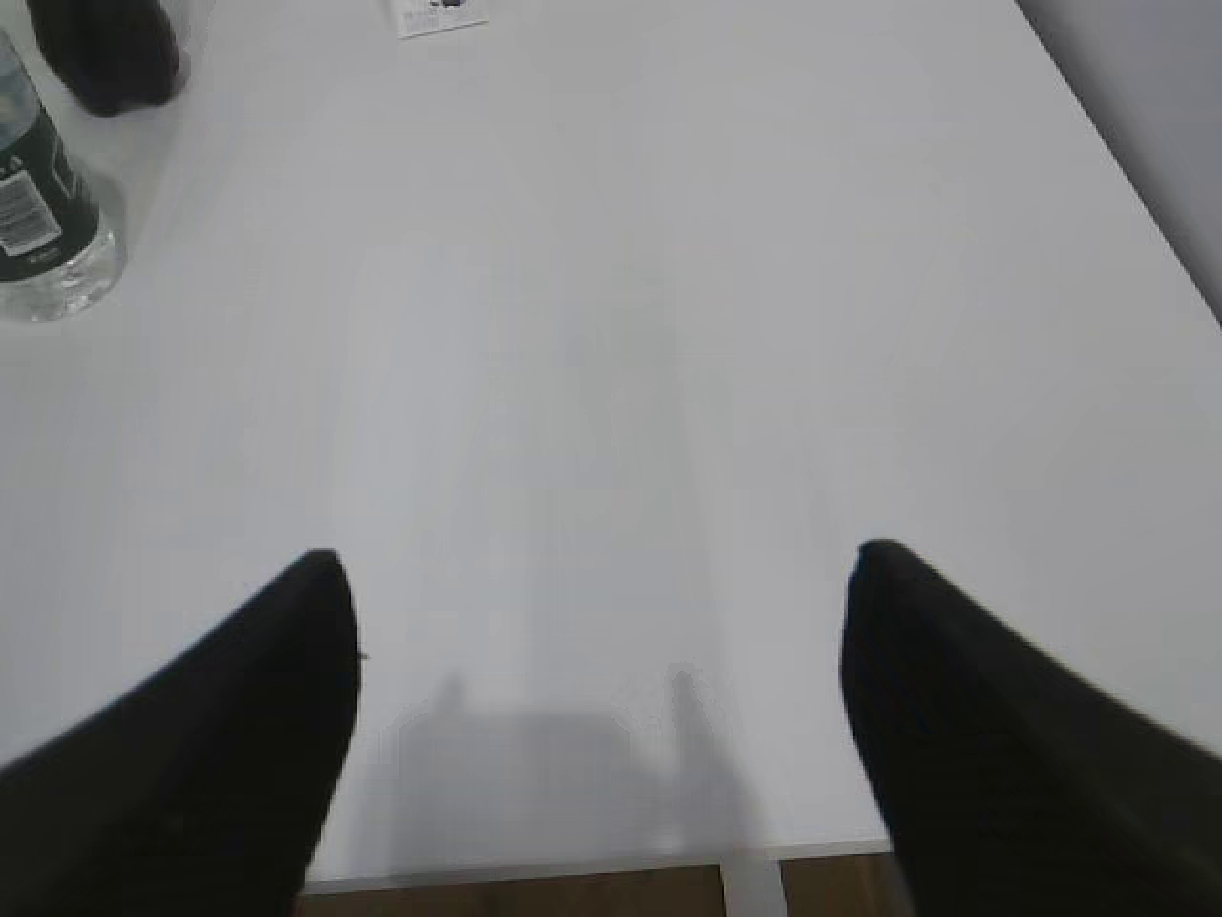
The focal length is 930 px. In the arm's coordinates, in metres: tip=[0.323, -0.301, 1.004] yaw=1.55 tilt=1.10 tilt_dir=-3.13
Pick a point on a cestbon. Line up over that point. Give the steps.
Cestbon: pixel (44, 213)
Where the gripper would land: (641, 909)
Gap right in the picture ≈ -0.199 m
Gap up in the picture ≈ 0.214 m
Picture right, in the arm's axes = (cos(yaw), sin(yaw)) = (cos(1.55), sin(1.55)) = (0.021, 1.000)
Picture up, in the arm's axes = (-sin(yaw), cos(yaw)) = (-1.000, 0.021)
Move = gap right * picture right + gap up * picture up = -0.199 * (0.021, 1.000) + 0.214 * (-1.000, 0.021) = (-0.218, -0.195) m
Goal = tip + move = (0.323, -0.301) + (-0.218, -0.195) = (0.105, -0.496) m
Distance to move = sqrt((-0.218)^2 + (-0.195)^2) = 0.292 m
Lined up before the move (within 0.02 m)? 0.292 >= 0.02, so no
